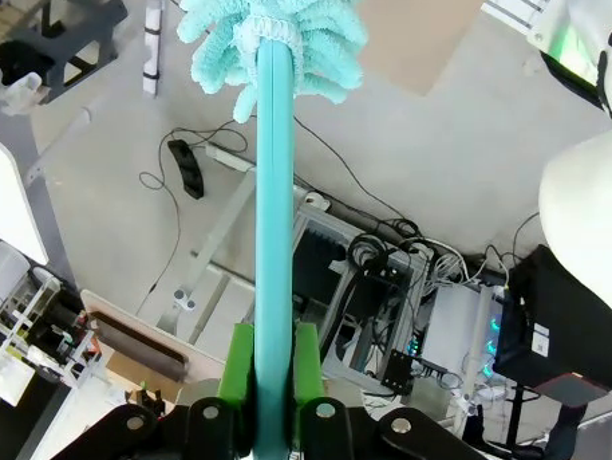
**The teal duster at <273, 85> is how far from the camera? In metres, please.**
0.13 meters

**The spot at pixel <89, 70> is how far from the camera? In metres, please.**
1.79 meters

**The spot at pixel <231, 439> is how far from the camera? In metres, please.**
0.09 meters

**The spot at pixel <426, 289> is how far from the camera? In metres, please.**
2.02 meters

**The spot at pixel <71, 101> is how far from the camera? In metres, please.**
2.24 meters

